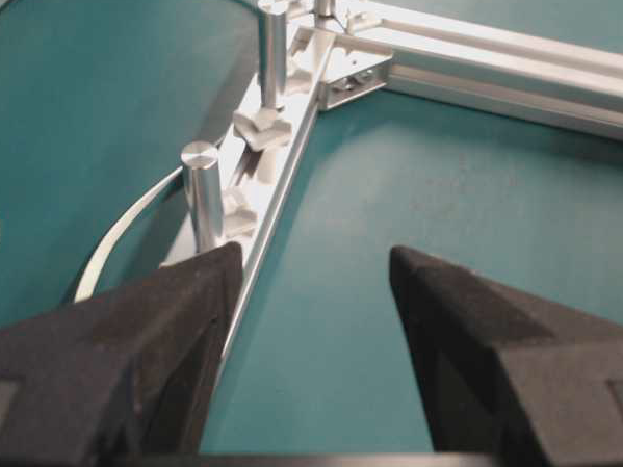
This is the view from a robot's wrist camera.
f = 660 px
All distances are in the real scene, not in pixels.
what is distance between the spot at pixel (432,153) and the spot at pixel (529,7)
13.2 cm
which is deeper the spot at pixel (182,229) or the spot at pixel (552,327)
The spot at pixel (182,229)
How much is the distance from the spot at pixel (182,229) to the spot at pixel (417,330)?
11.7 cm
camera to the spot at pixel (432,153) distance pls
30.3 cm
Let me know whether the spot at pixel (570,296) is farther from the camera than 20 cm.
Yes
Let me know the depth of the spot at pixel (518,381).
9.0 cm
